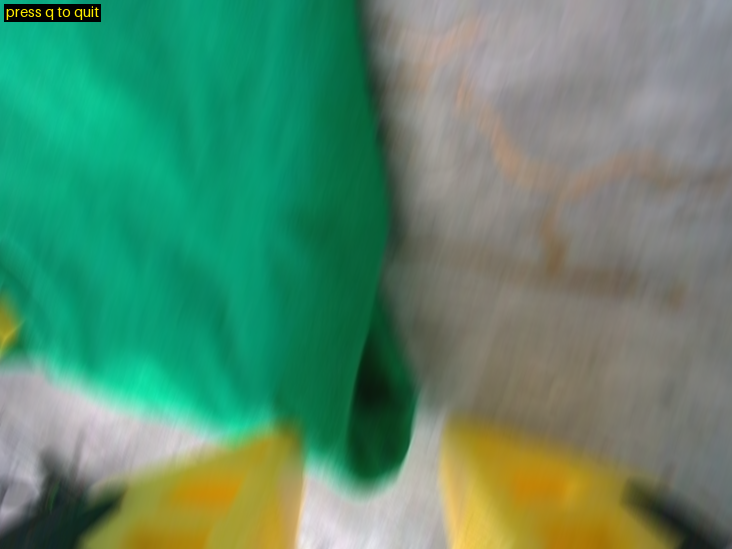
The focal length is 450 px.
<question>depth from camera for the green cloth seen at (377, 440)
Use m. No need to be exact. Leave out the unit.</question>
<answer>0.10</answer>
